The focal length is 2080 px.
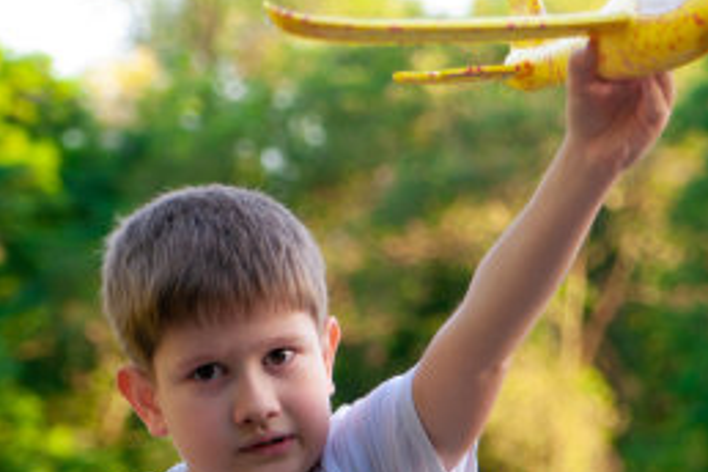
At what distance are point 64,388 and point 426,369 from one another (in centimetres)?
3157

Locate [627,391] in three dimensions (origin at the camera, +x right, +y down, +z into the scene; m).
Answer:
(4.58, 2.60, 34.60)

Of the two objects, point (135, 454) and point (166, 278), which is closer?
point (166, 278)

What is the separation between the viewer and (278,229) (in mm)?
2939

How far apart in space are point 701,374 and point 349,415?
2996 centimetres

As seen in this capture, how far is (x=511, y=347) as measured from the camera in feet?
8.84

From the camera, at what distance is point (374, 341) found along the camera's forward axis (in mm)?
31362

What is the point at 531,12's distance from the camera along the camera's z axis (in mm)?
2625

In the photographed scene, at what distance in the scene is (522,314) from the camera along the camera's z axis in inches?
104

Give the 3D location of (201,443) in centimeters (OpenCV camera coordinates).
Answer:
(-21, 29, 288)

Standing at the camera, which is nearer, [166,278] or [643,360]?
[166,278]

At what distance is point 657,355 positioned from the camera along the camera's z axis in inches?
1372

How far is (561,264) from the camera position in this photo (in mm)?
2582

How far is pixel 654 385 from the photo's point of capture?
35.2 m

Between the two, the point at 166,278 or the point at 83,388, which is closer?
the point at 166,278

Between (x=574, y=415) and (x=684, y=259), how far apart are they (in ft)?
11.1

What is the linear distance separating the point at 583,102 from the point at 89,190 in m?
32.0

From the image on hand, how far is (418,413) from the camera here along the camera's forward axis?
2.83 m

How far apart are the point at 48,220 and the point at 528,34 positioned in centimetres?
3158

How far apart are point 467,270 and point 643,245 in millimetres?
3140

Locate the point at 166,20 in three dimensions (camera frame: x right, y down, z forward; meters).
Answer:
(-3.60, -4.13, 40.52)
